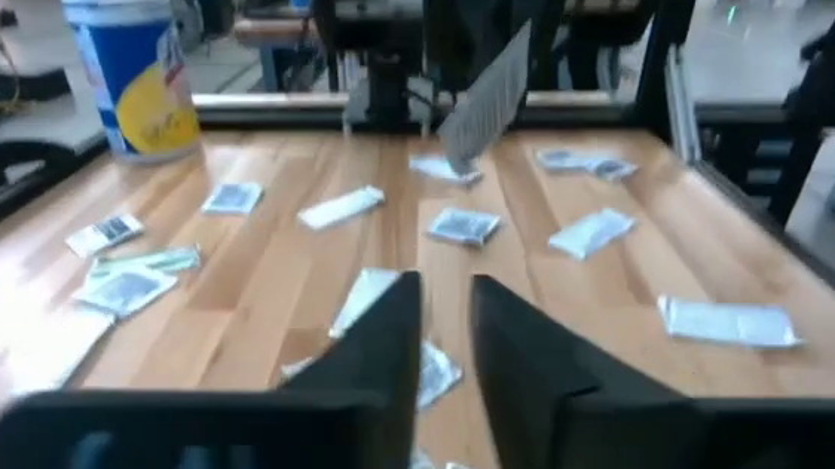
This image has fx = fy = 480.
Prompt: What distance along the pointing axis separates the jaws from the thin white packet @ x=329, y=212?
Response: Approx. 35.2 centimeters.

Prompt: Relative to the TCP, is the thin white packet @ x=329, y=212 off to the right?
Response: No.

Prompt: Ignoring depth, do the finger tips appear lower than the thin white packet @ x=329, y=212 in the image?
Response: Yes.

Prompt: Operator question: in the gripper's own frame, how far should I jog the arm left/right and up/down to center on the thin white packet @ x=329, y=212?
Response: 9.2 centimeters left; 10.2 centimeters down.

